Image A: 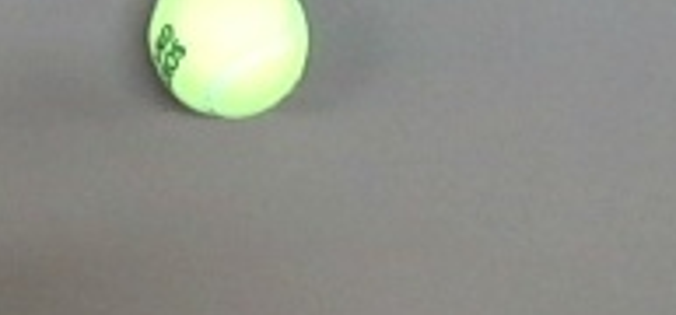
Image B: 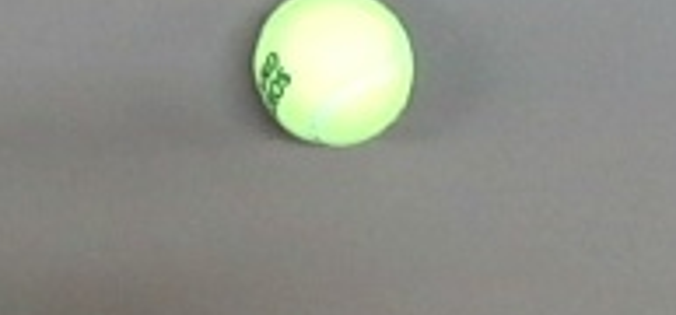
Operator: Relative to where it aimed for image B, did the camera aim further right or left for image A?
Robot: right
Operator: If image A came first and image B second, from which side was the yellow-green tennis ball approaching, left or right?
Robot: left
